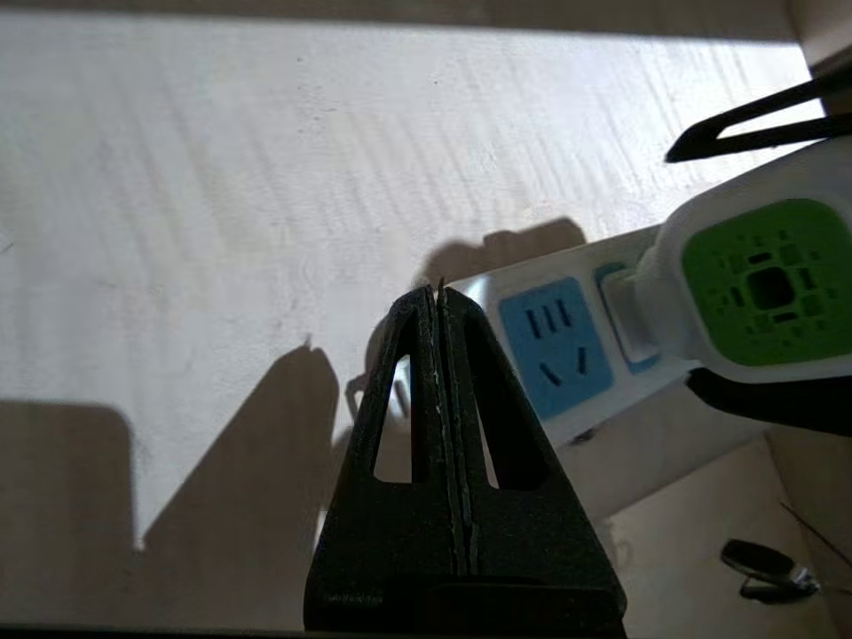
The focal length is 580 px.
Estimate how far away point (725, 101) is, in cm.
31.1
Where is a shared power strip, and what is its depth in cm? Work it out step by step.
Position in the image: (585, 375)
Edges: (552, 254), (600, 420)
Apparent size = sqrt((600 - 552)^2 + (420 - 254)^2) = 173 px
True size: about 4.9 cm
Distance = focal length * true size / apparent size = 580 * 4.9 / 173 = 16.4 cm
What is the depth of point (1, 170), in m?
0.143
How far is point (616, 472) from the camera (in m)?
0.223
